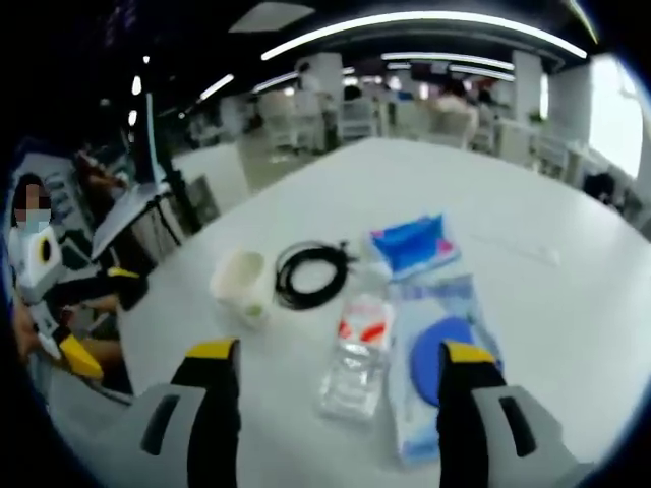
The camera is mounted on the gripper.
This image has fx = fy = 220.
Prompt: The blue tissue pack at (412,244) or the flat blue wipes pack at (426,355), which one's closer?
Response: flat blue wipes pack

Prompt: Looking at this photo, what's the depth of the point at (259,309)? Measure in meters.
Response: 0.226

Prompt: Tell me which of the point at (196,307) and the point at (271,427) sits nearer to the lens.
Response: point at (271,427)

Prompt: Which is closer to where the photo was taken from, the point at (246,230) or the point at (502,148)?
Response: point at (246,230)

